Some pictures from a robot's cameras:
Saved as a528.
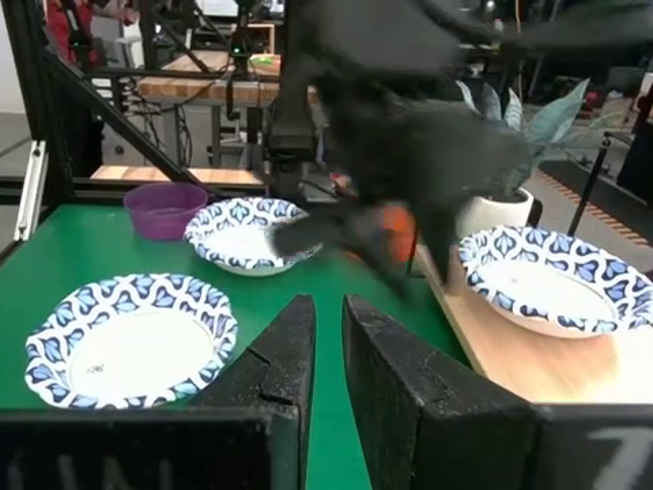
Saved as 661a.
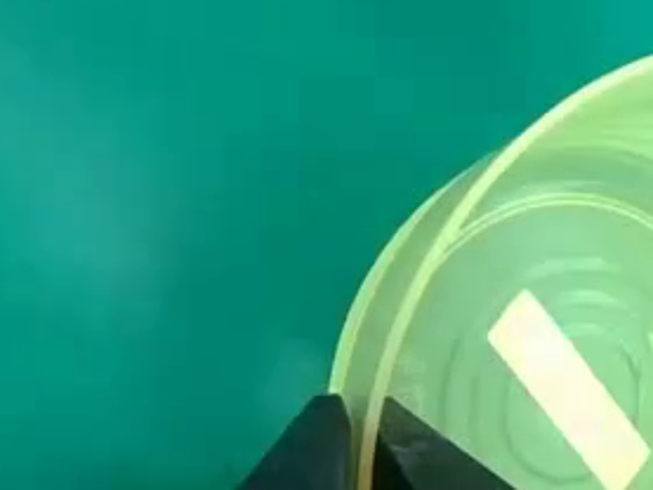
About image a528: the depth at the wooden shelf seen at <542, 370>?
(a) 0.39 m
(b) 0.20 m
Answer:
a
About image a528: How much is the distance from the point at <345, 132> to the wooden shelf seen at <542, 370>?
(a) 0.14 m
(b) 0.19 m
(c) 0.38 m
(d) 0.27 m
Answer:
d
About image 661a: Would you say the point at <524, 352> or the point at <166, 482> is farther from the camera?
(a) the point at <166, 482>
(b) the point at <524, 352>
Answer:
a
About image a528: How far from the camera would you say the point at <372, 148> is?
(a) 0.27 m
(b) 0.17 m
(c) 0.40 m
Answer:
a
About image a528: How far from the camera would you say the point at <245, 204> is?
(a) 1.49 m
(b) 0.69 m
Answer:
b
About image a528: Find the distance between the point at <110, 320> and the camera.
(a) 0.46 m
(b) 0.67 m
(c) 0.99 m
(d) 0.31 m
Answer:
a
